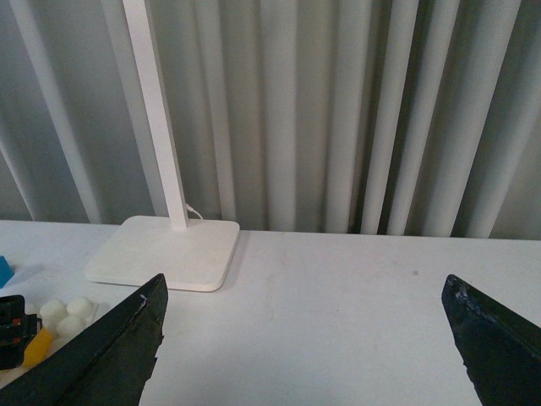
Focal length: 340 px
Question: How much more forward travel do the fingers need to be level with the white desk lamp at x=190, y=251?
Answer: 34.1 centimetres.

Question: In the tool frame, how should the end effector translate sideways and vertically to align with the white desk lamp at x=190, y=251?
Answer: Left 13.4 centimetres, then down 25.1 centimetres.

